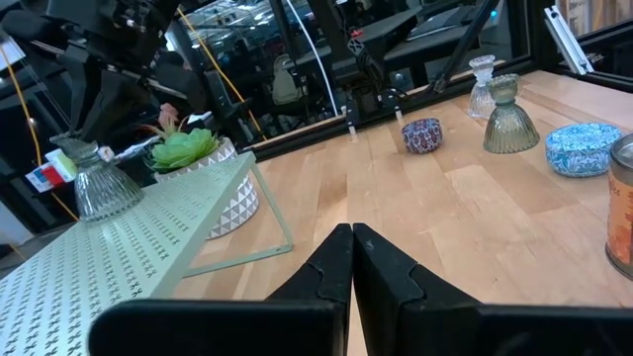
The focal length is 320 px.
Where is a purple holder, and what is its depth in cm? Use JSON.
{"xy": [420, 132], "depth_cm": 51.0}
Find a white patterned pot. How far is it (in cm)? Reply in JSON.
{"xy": [242, 207], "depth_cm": 53.3}
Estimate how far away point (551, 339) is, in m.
0.04
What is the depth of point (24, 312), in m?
0.22
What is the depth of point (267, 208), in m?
0.56
